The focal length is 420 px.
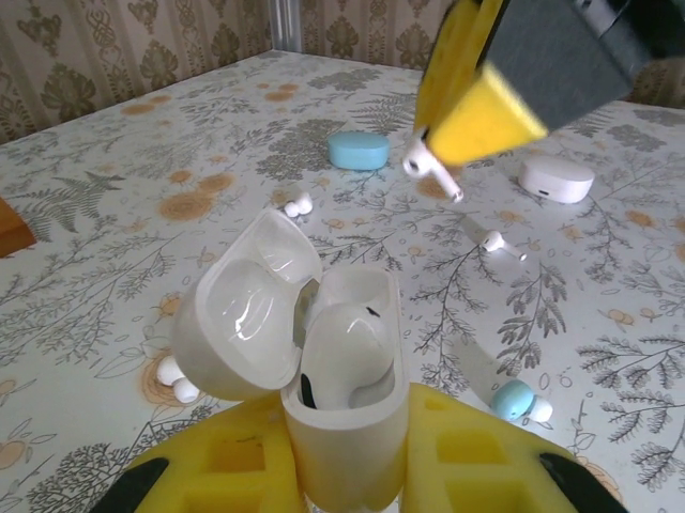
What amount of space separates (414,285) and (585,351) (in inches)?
4.13

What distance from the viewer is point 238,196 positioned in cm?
36.4

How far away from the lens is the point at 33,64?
1.540ft

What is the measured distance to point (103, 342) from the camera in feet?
0.779

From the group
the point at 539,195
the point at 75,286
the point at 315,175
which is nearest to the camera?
the point at 75,286

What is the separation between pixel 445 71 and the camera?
170mm

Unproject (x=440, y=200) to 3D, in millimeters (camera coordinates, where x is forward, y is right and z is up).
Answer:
(358, 81, 49)

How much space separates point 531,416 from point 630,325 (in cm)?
10.2

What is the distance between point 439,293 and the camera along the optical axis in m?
0.269

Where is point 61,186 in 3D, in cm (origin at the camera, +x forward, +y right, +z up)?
(37.9, -26.1, 6.5)

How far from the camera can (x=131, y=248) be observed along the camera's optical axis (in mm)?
306

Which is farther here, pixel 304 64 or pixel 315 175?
pixel 304 64

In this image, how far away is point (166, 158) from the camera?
0.422 meters

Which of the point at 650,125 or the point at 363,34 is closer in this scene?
the point at 650,125

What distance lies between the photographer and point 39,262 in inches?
11.55

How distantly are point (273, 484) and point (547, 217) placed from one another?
13.06 inches

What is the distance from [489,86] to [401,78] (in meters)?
0.544

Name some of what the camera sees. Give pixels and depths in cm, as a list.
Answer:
- charging case (343, 363): 7.7 cm
